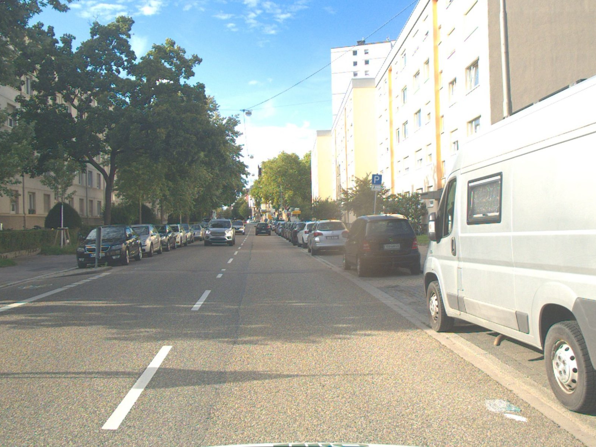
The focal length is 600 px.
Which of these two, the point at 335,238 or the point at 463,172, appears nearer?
the point at 463,172

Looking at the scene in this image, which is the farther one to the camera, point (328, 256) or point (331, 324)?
point (328, 256)

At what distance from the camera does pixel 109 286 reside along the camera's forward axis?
14.1 m

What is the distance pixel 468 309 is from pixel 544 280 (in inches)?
80.4

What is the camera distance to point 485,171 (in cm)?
650

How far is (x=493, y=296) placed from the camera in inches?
250

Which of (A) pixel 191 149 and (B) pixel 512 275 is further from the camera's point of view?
(A) pixel 191 149

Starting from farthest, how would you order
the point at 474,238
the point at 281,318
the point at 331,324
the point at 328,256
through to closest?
the point at 328,256 → the point at 281,318 → the point at 331,324 → the point at 474,238

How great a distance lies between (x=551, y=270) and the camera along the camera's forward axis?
504 cm

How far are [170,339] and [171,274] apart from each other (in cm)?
978

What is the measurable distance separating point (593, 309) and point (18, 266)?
870 inches

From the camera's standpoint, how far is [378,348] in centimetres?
724

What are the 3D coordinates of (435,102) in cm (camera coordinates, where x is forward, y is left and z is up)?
(3932, -896, 753)

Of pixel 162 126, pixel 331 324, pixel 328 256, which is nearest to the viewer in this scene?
pixel 331 324

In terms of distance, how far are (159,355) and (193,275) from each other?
33.4 ft

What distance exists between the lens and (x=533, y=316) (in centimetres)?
539

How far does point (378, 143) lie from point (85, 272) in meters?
50.6

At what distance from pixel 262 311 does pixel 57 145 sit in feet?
99.1

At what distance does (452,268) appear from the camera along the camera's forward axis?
751cm

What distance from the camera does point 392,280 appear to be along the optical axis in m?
15.0

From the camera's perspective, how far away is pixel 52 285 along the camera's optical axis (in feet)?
49.6

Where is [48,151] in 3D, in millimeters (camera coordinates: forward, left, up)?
(35026, 14597, 4038)

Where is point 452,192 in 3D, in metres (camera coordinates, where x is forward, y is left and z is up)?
(7.66, -1.97, 0.37)
